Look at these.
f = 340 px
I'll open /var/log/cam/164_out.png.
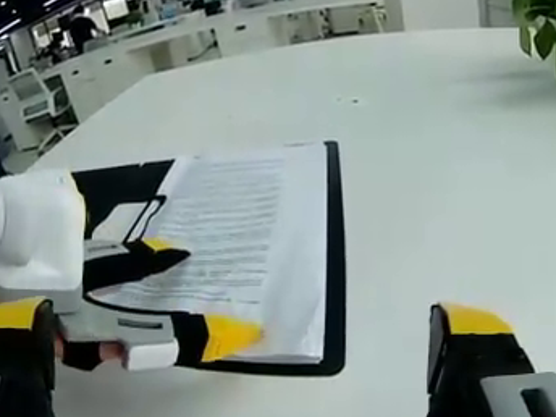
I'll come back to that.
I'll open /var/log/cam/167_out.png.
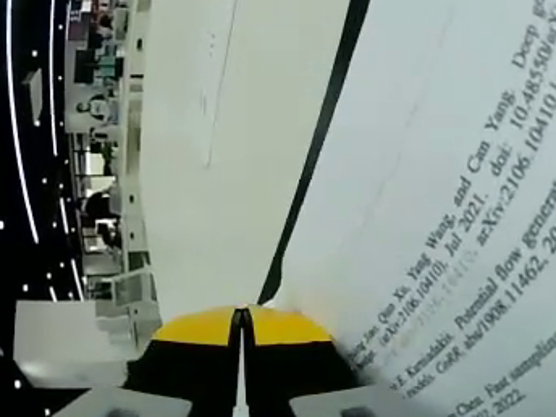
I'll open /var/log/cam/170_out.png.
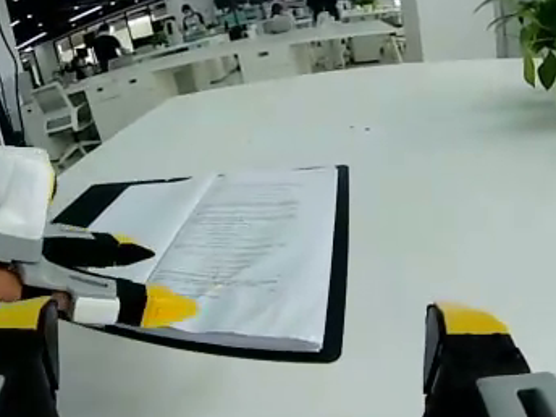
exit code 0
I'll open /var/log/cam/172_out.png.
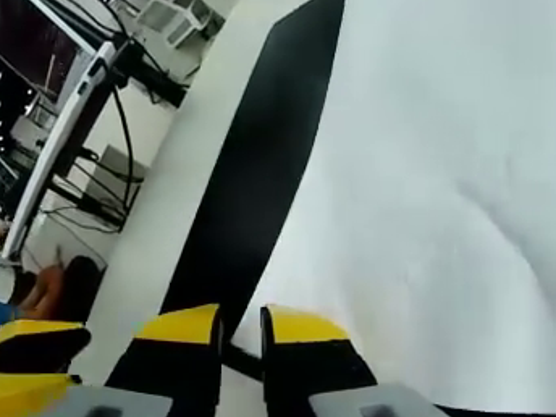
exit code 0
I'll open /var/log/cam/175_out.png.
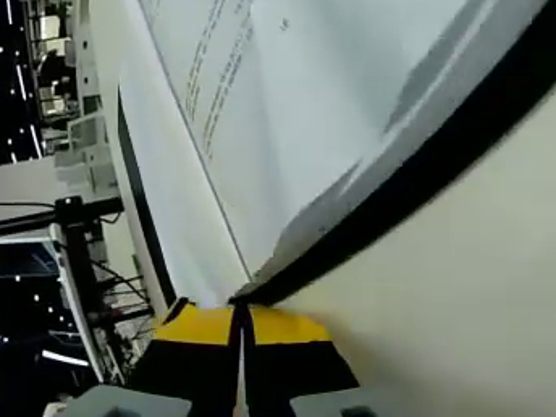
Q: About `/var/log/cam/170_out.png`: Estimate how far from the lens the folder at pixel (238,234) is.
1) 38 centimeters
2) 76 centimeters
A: 1) 38 centimeters
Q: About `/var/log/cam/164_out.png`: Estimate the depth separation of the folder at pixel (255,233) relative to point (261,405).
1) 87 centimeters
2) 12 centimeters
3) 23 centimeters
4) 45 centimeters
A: 2) 12 centimeters
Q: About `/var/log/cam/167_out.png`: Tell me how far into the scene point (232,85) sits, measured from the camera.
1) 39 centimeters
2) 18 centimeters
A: 2) 18 centimeters
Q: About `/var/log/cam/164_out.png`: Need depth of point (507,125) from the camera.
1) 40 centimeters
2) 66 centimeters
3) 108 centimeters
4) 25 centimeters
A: 1) 40 centimeters
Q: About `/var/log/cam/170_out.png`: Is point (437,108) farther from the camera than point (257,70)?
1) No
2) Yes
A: 1) No
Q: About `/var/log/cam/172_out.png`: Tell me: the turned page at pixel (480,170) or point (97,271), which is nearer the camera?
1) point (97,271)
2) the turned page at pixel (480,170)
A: 2) the turned page at pixel (480,170)
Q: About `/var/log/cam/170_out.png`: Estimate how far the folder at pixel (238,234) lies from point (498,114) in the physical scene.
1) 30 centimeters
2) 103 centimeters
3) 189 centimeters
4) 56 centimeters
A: 4) 56 centimeters
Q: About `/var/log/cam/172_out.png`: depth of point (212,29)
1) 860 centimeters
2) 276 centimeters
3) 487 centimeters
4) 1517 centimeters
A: 2) 276 centimeters
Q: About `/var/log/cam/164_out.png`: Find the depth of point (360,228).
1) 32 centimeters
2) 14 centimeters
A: 1) 32 centimeters
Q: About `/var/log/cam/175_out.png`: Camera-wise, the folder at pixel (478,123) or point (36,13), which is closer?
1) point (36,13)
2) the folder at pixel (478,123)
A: 2) the folder at pixel (478,123)
